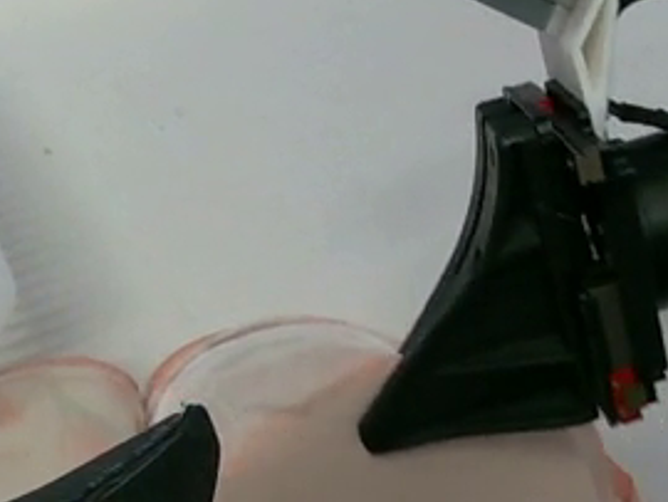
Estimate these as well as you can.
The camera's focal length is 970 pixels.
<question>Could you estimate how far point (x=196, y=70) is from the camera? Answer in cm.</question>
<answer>66.9 cm from the camera.</answer>
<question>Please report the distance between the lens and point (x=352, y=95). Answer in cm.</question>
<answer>Its depth is about 66.9 cm.</answer>
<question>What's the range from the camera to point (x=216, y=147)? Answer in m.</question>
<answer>0.631 m, roughly.</answer>
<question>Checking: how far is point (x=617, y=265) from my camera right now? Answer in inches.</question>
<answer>It's roughly 10.9 in from the lens.</answer>
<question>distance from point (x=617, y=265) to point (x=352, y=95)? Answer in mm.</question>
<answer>Somewhere around 414 mm.</answer>
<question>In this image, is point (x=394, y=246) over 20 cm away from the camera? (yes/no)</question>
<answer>yes</answer>
